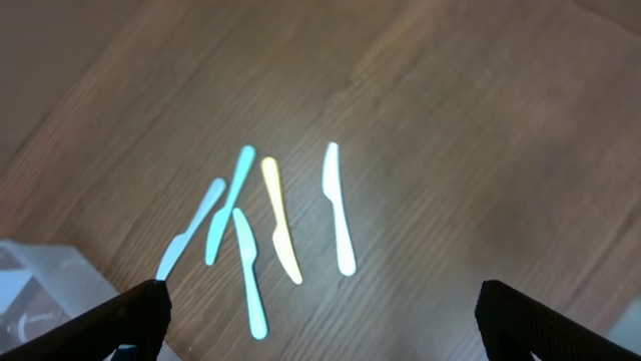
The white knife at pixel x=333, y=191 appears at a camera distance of 43.2 centimeters.
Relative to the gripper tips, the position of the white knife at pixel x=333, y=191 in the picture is higher.
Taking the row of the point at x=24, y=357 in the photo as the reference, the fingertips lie above it.
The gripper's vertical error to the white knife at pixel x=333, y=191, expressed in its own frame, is 12.3 centimeters down.
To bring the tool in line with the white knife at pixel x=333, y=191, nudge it right.
